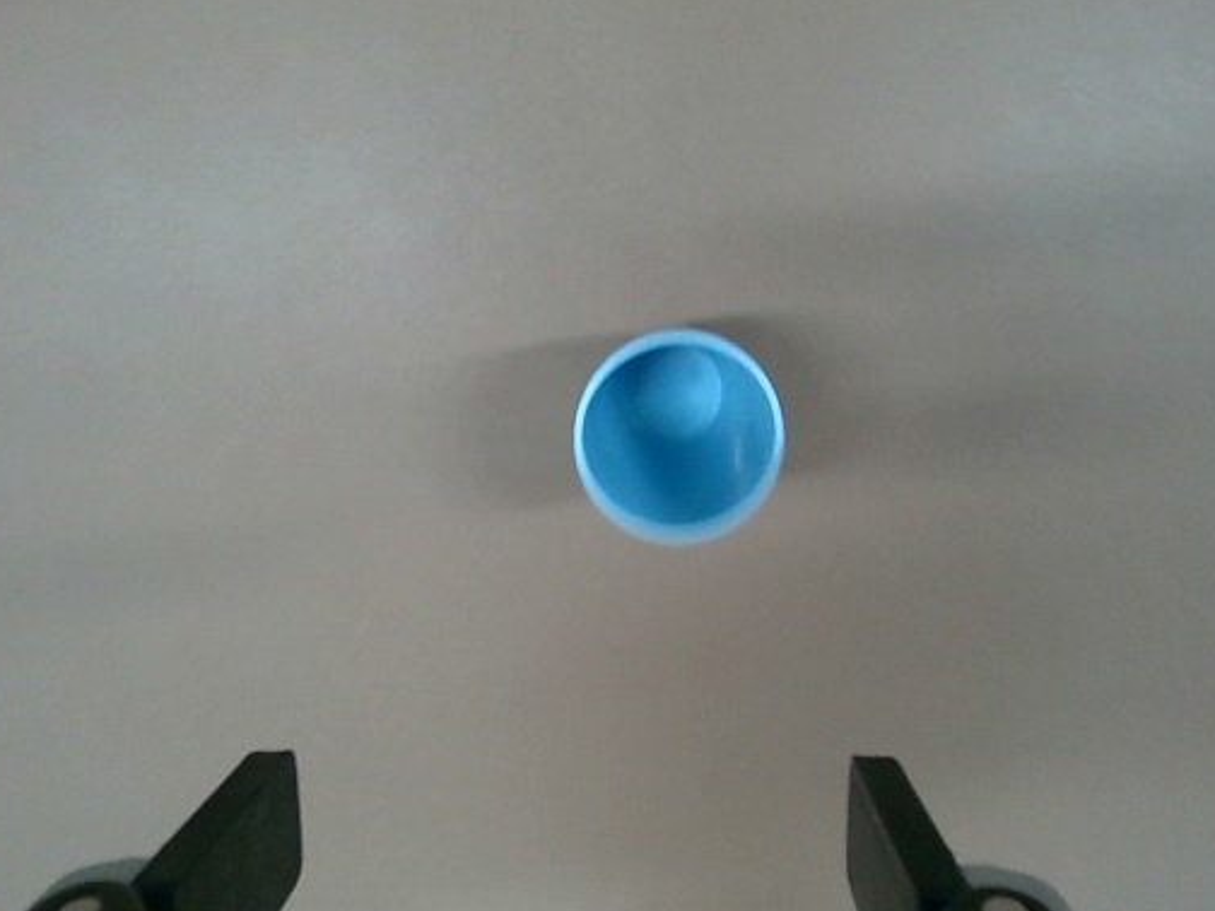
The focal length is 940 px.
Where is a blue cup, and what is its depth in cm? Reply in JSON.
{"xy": [681, 422], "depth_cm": 44.8}
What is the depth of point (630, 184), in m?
0.424
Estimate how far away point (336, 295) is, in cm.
43.5
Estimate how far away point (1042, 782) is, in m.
0.504
